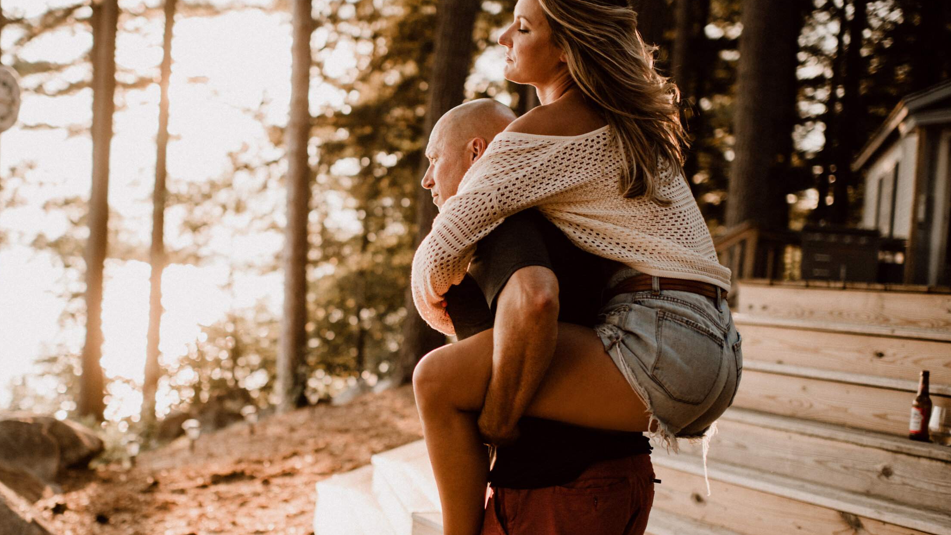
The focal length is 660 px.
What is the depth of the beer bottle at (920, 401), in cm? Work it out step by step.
Edges: (924, 370), (918, 440)
Actual size ≈ 31.6 cm
Size in the image = sqrt((924 - 918)^2 + (440 - 370)^2) = 70 px
Depth = focal length * actual size / size in the image = 660 * 31.6 / 70 = 297.9 cm
